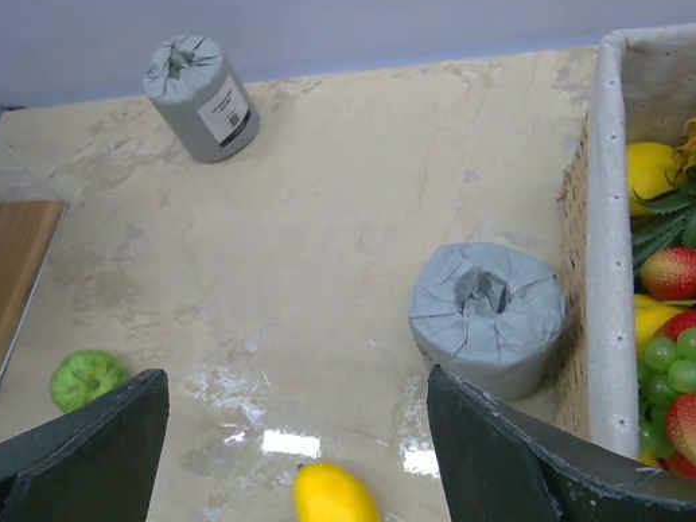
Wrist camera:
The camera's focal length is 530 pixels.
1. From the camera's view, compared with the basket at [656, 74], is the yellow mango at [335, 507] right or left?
left
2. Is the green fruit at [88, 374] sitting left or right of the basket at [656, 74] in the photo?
left
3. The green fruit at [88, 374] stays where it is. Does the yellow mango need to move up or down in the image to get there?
up
